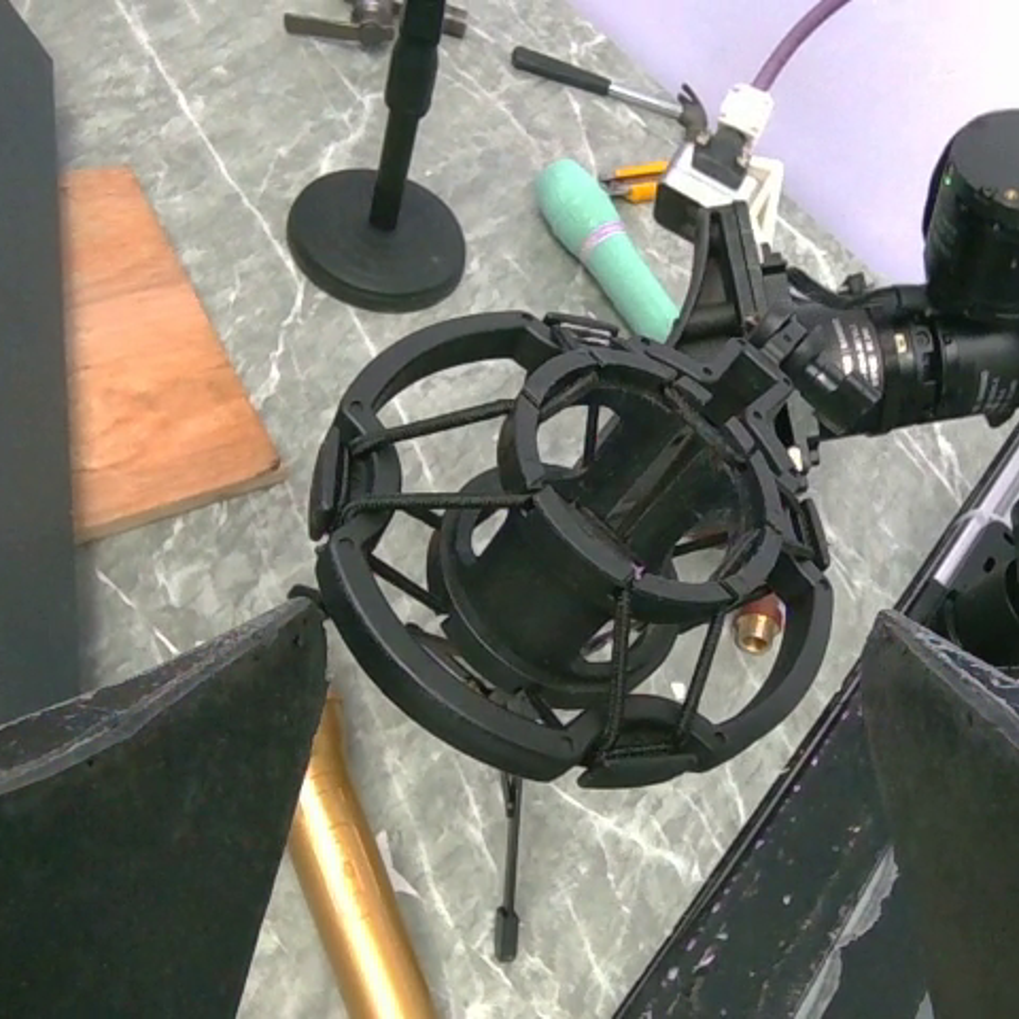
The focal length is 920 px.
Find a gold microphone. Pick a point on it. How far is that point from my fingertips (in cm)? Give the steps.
Where the fingertips would meet: at (592, 623), depth: about 14.9 cm
Gold microphone: at (336, 854), depth: about 37.5 cm
Ahead = object depth - fingertip depth = 37.5 - 14.9 = 22.6 cm
Right of the fingertips: about -11.5 cm
Down from the fingertips: about 12.2 cm
Straight-line distance = sqrt(ahead^2 + right^2 + down^2) = sqrt(22.6^2 + (-11.5)^2 + 12.2^2) = 28.1 cm
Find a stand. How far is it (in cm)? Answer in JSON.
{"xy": [372, 228], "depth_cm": 56.7}
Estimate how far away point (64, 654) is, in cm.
36.6
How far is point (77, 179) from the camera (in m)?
0.510
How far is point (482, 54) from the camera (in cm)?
72.0
